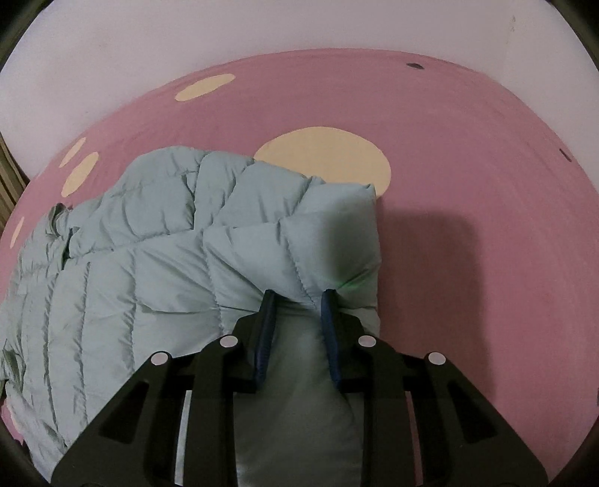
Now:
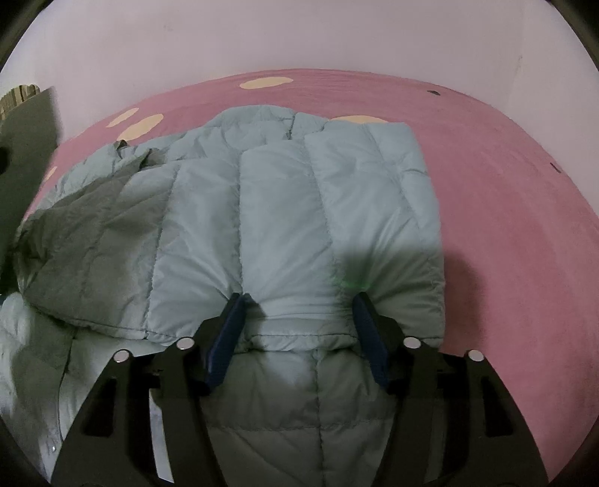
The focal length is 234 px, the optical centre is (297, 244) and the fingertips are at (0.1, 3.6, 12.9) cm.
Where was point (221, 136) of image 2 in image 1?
[122, 214]
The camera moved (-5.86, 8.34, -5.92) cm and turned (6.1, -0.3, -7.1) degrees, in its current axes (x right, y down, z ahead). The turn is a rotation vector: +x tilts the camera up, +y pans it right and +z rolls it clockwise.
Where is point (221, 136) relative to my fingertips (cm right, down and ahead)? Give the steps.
In image 1: (122, 214)
Lens distortion: too large to triangulate
Depth ≈ 20.9 cm
Right of the camera ≈ -7.7 cm
Down from the camera ≈ -10.8 cm
Offset = (right, down, depth) − fingertips = (-7.7, -10.8, 20.9) − (0.1, 3.6, 12.9) = (-7.8, -14.4, 8.0) cm
Between the fingers? no
